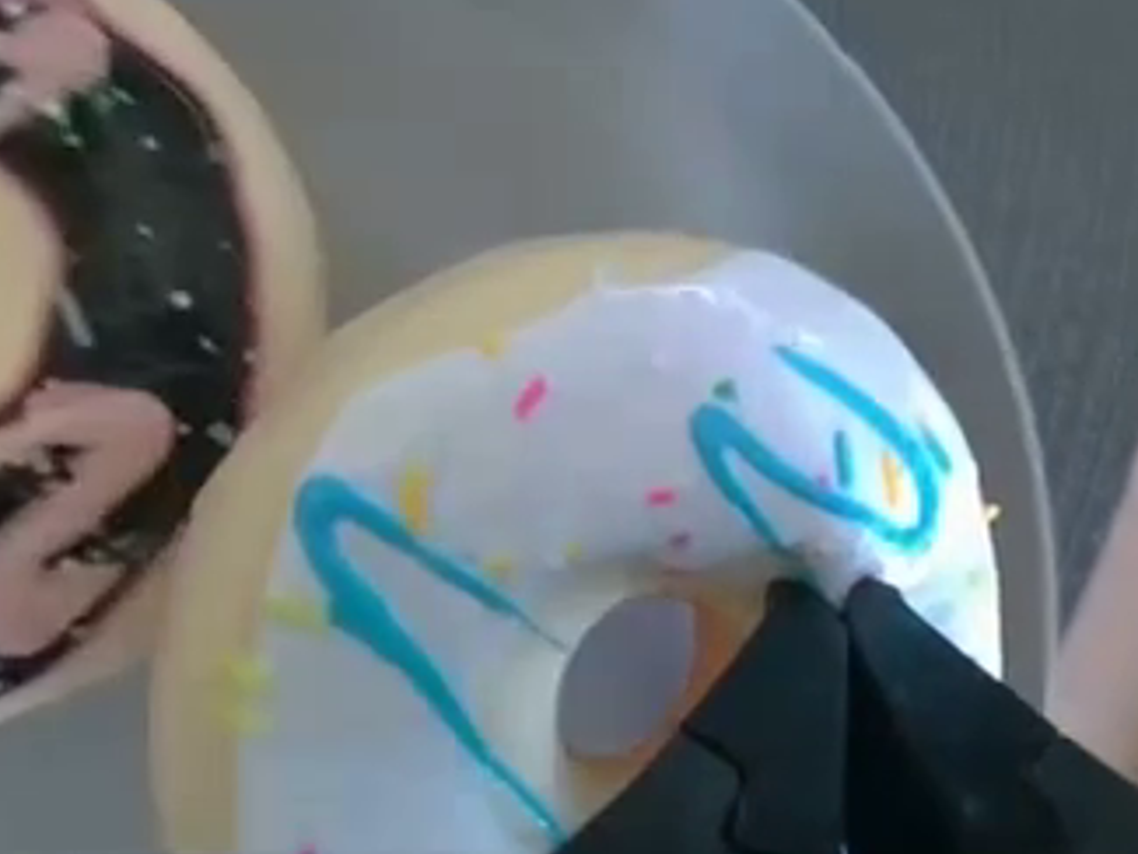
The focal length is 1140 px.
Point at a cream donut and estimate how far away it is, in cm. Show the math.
Position in the image: (621, 418)
Endpoints: (151, 707), (930, 383)
Size in the image = √((930 − 151)² + (707 − 383)²) = 844 px
Real size ≈ 8.1 cm
Distance = focal length × real size / size in the image = 1140 × 8.1 / 844 = 10.9 cm
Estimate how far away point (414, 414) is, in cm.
9.6
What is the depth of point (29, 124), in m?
0.098
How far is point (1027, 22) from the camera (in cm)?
17.0
